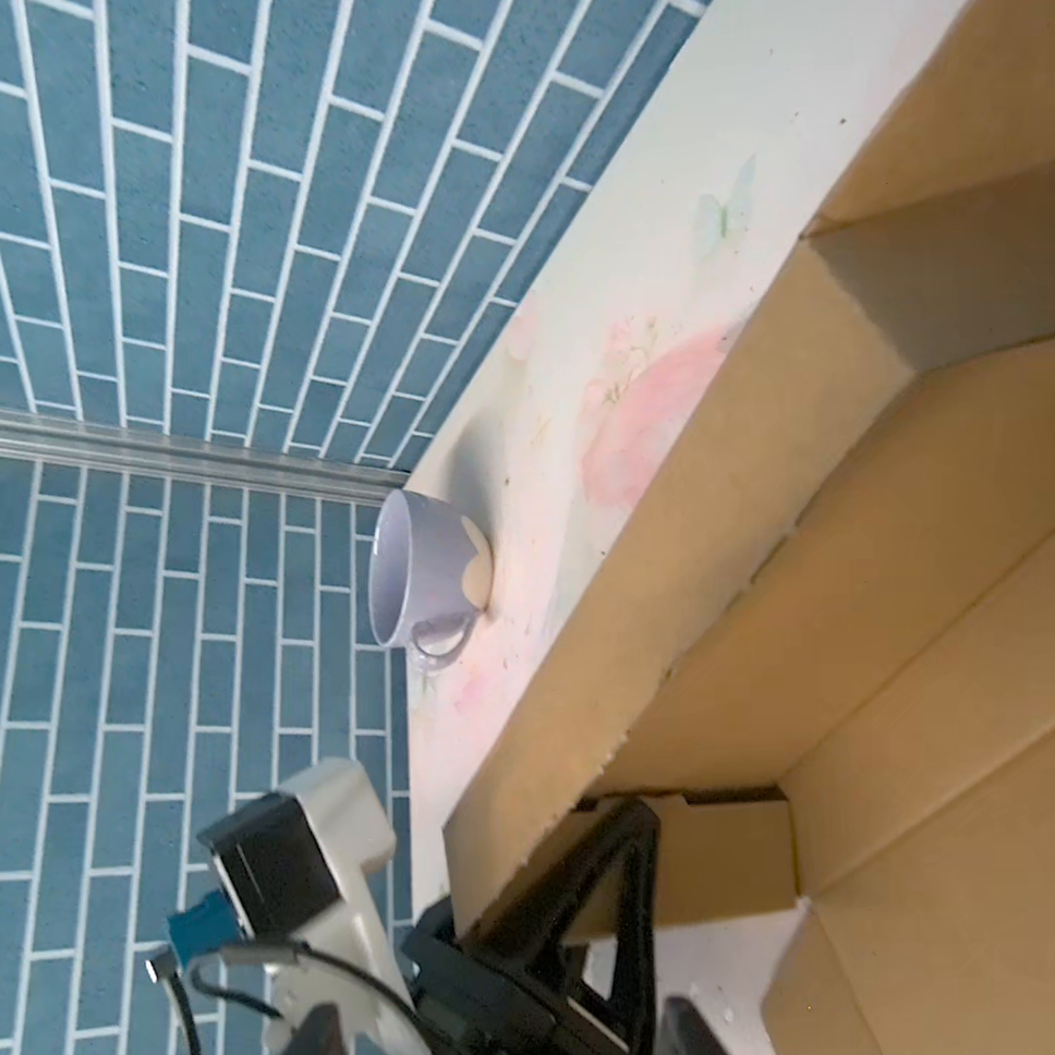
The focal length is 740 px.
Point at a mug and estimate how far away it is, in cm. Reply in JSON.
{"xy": [431, 555], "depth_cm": 55.3}
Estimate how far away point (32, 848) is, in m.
0.669
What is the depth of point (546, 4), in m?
0.417
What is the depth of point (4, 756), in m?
0.681
